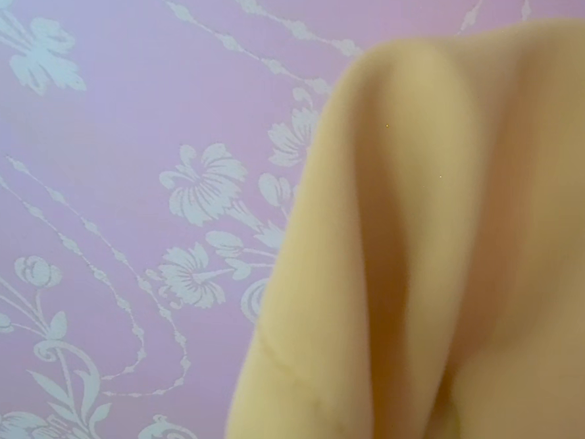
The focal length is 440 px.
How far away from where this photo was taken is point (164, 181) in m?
0.274

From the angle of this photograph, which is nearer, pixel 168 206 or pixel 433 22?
pixel 433 22

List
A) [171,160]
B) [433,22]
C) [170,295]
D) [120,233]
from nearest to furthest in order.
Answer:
[433,22] → [171,160] → [120,233] → [170,295]

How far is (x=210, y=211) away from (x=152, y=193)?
0.032m

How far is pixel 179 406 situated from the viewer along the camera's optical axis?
37.3 centimetres

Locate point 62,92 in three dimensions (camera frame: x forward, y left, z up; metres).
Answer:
(0.255, 0.106, 0.055)

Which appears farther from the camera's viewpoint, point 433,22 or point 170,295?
point 170,295

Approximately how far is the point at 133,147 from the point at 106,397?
0.205m

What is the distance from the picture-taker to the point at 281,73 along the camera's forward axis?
23.8 centimetres

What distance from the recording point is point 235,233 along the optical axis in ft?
0.941

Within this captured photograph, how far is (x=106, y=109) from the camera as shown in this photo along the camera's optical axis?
0.258m

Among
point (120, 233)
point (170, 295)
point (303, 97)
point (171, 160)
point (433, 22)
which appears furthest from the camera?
point (170, 295)

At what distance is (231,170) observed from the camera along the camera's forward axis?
26.7 centimetres

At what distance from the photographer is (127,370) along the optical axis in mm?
354

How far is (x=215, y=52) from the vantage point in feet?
0.777

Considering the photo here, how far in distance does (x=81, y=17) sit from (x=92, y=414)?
28.0cm

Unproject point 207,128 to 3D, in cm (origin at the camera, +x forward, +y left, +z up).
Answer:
(25.6, 4.1, 4.3)

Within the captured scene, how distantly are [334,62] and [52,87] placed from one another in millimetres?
137

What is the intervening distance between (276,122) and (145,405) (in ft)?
0.821

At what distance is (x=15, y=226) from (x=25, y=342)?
0.302 ft

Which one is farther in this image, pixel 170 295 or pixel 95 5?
pixel 170 295

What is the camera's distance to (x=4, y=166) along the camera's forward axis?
0.279m

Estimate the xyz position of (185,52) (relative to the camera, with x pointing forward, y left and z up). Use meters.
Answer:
(0.239, 0.047, 0.072)
